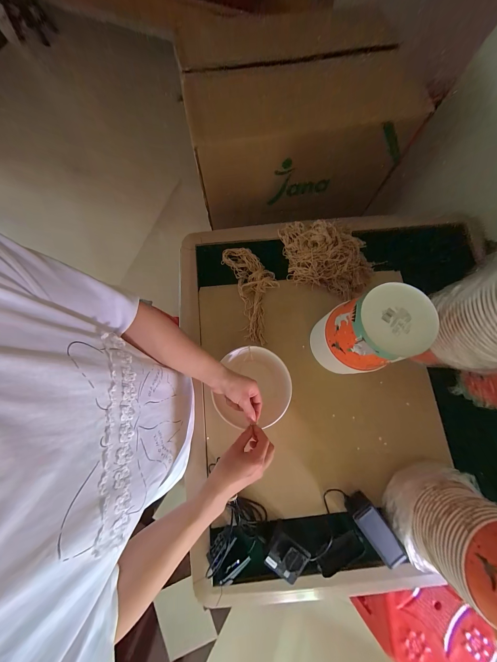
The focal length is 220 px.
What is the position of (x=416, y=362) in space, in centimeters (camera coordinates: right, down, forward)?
(42.3, 8.0, 56.2)

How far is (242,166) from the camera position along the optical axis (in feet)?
2.190

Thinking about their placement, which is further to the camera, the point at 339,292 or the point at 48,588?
the point at 339,292

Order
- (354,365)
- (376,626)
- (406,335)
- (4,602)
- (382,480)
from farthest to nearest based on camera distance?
(376,626) → (382,480) → (354,365) → (406,335) → (4,602)

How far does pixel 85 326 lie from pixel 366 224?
0.769 meters

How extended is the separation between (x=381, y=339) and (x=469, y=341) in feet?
0.539

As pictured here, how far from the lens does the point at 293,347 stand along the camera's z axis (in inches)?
23.74

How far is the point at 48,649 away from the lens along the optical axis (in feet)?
0.586

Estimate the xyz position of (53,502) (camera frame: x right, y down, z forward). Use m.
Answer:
(-0.168, 0.149, 0.193)

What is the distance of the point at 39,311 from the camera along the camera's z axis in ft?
0.677

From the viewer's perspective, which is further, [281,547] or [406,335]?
[281,547]

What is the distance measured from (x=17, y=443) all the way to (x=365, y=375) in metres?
0.640

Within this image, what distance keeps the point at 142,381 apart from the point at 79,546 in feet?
0.535

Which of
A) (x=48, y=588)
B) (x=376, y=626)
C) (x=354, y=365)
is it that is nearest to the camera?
(x=48, y=588)

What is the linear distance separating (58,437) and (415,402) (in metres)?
0.717

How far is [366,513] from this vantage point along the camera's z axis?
1.556ft

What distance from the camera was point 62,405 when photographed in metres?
0.208

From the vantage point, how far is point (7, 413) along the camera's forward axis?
0.171m

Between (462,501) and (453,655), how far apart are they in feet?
1.977

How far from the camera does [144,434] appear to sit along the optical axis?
298mm

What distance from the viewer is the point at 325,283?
0.620 meters

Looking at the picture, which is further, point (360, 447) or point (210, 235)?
point (210, 235)

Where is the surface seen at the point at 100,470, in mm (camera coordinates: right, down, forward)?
(-154, 146, 233)
